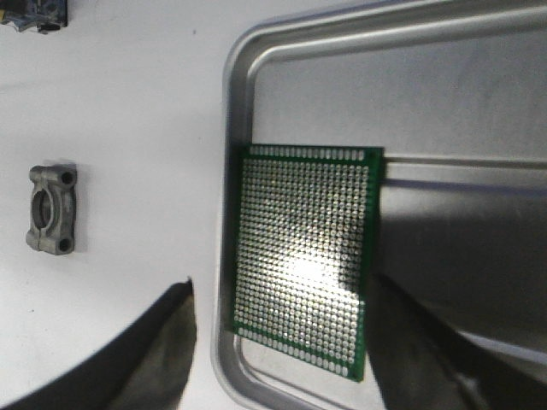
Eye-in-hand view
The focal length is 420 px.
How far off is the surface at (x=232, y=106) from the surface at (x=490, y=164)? Approx. 9.6 cm
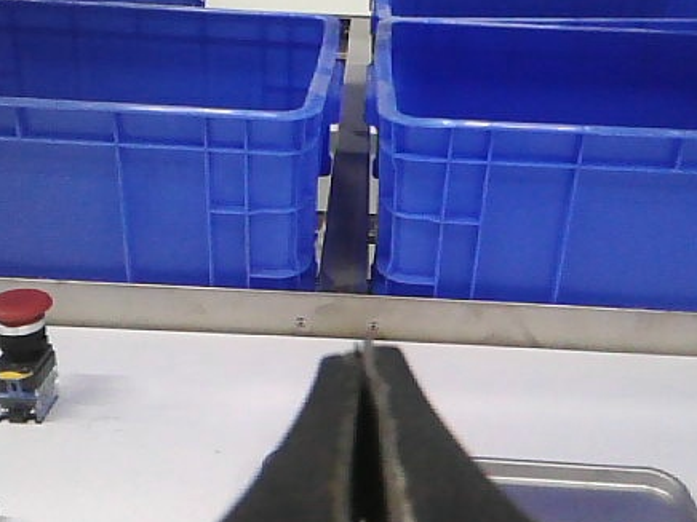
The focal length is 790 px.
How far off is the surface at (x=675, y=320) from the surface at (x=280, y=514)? Approx. 58.2 cm
